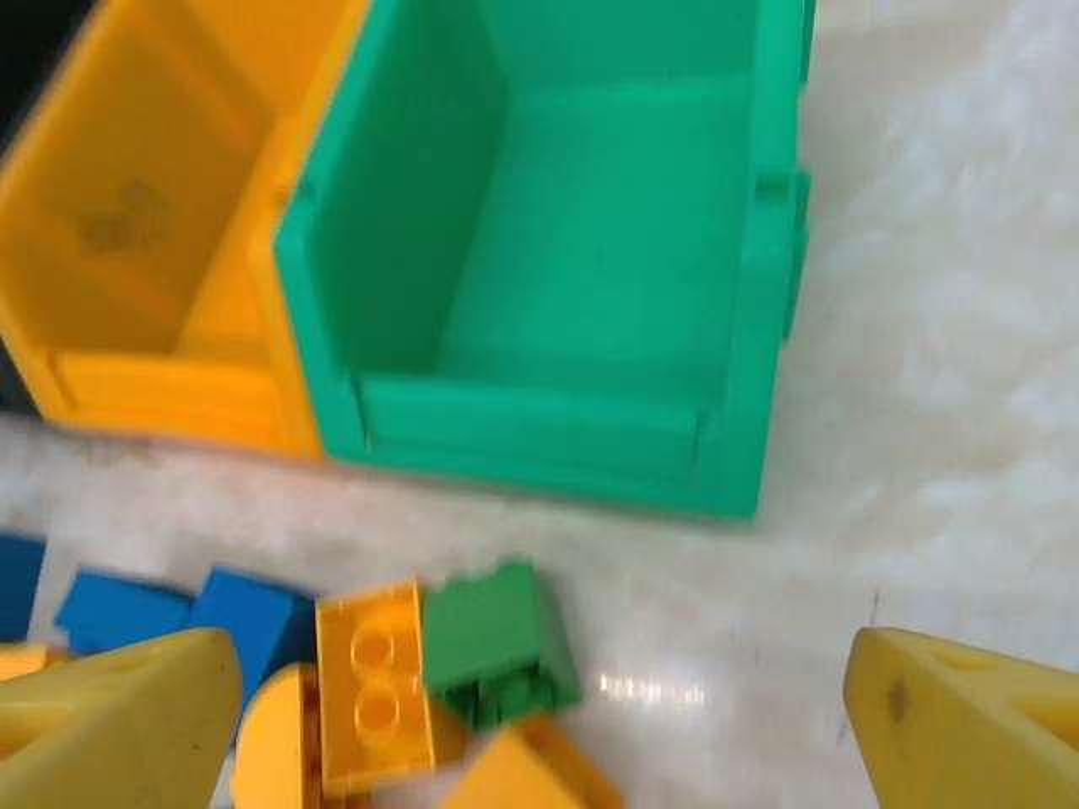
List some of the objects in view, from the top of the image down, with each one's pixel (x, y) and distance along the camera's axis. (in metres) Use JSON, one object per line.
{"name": "orange plastic bin", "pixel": [144, 194], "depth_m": 0.251}
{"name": "green plastic bin", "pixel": [547, 245], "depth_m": 0.237}
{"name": "blue toy block", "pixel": [21, 557], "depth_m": 0.245}
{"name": "blue toy block", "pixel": [100, 612], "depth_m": 0.197}
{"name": "blue toy block", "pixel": [270, 626], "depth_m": 0.180}
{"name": "green toy block", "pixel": [498, 649], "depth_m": 0.162}
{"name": "orange toy block", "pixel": [380, 725], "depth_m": 0.171}
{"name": "orange toy block", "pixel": [279, 760], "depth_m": 0.164}
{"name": "orange toy block", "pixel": [531, 764], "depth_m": 0.146}

